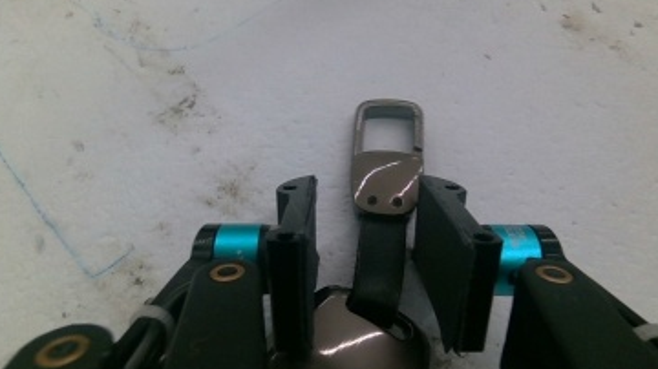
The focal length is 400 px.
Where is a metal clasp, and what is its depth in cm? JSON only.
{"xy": [384, 168], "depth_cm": 10.5}
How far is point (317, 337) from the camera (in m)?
0.084
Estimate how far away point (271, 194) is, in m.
0.119
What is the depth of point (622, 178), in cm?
12.2
